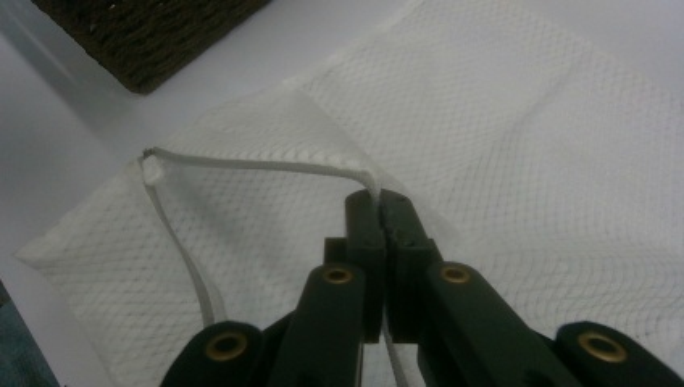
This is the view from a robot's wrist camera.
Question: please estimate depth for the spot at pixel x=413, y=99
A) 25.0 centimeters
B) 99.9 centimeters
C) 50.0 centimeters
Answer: A) 25.0 centimeters

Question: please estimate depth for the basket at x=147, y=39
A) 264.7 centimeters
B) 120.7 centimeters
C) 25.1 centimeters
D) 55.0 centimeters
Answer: C) 25.1 centimeters

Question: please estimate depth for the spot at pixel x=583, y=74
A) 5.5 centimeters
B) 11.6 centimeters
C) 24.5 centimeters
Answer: C) 24.5 centimeters

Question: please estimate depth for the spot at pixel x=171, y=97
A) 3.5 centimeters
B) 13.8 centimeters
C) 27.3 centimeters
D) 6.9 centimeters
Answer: C) 27.3 centimeters

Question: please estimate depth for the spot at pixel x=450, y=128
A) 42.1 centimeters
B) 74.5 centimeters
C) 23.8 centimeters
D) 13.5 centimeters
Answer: C) 23.8 centimeters

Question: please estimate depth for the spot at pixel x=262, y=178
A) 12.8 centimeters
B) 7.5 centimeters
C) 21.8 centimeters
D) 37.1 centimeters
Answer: C) 21.8 centimeters

